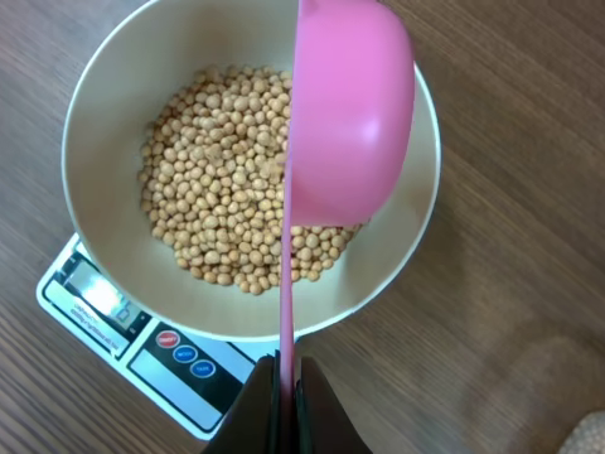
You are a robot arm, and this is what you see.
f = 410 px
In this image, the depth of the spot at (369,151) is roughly 11.2 cm.
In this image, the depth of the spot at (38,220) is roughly 27.4 cm.
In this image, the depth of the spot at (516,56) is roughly 29.7 cm.
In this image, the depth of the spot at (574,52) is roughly 29.9 cm.
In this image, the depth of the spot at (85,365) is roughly 26.6 cm.
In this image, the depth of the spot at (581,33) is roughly 30.1 cm.
